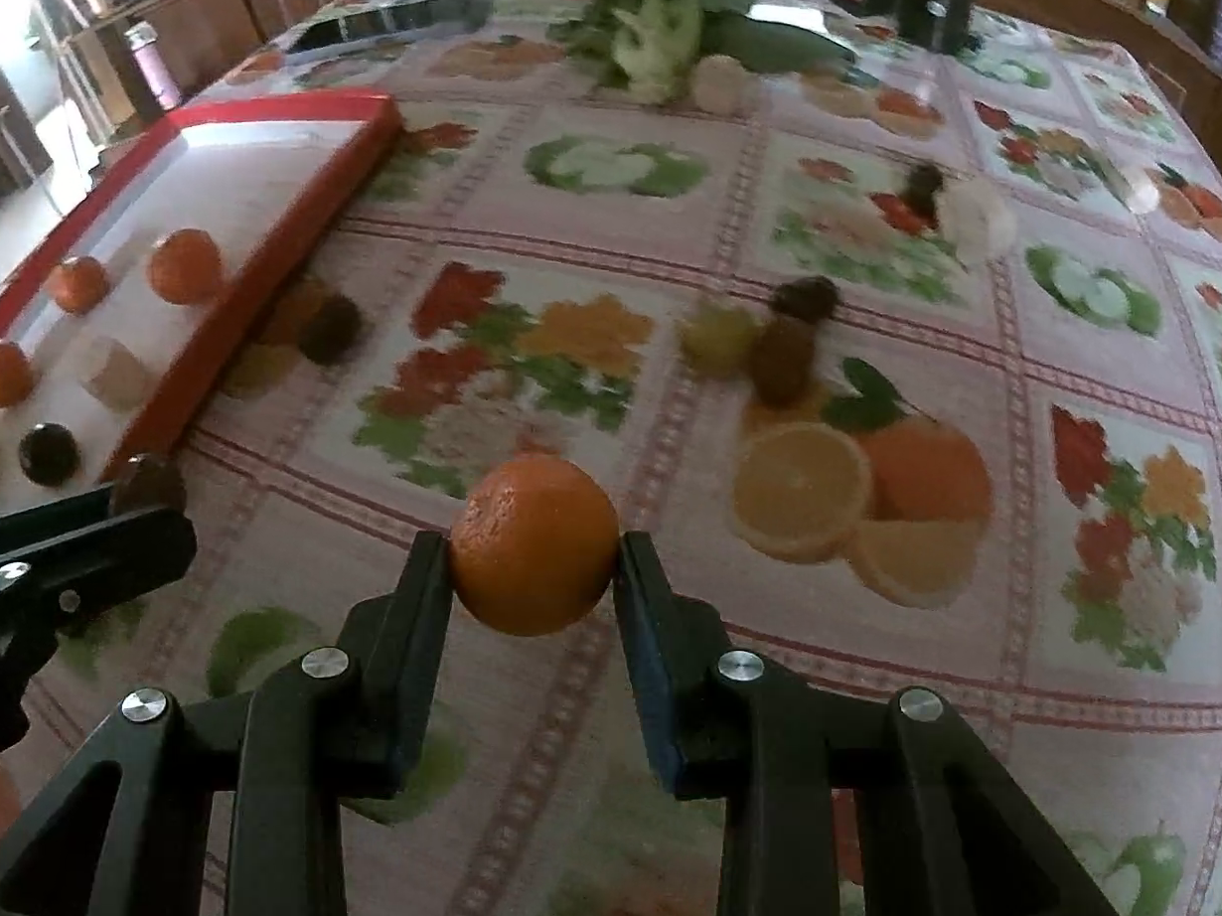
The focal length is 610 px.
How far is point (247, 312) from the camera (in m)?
0.225
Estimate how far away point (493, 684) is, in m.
0.145
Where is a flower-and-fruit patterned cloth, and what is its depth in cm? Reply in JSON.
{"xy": [1023, 582], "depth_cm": 12.9}
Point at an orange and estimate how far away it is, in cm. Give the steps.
Pixel: (537, 529)
Edge pixels: (492, 628), (576, 467)
Apparent size = √((576 − 492)² + (628 − 467)²) = 182 px
Physical size ≈ 3.4 cm
Depth = focal length × physical size / apparent size = 610 × 3.4 / 182 = 11.4 cm
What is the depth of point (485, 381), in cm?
20.3
